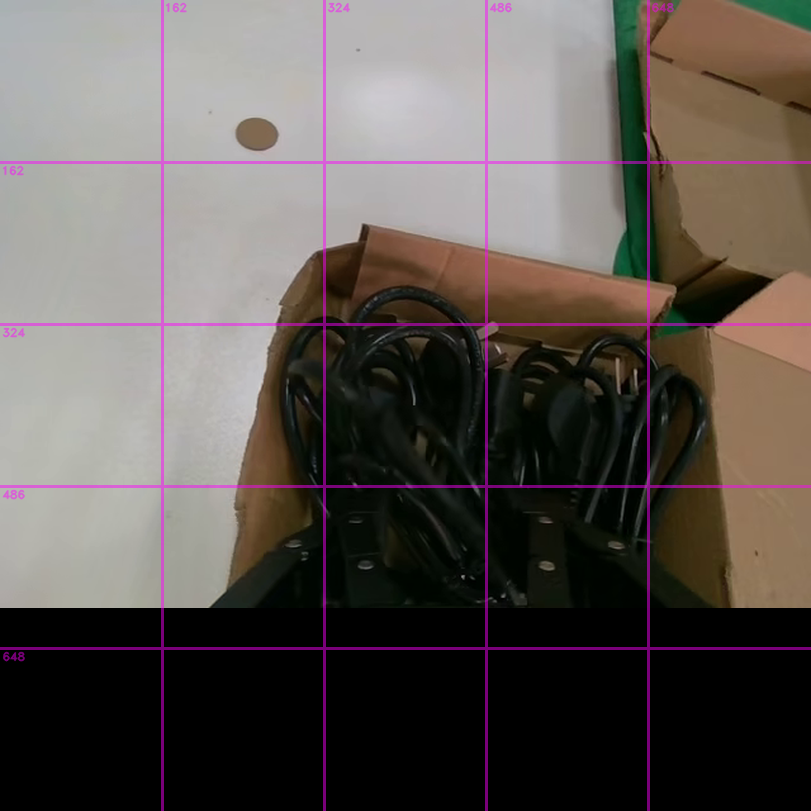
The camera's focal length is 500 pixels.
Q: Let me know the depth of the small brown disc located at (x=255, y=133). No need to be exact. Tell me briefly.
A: I'd estimate 32 centimetres.
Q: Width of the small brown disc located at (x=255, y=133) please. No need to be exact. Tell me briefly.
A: Best guess: 3 centimetres.
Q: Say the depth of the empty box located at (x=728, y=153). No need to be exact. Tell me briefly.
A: Its depth is about 40 centimetres.
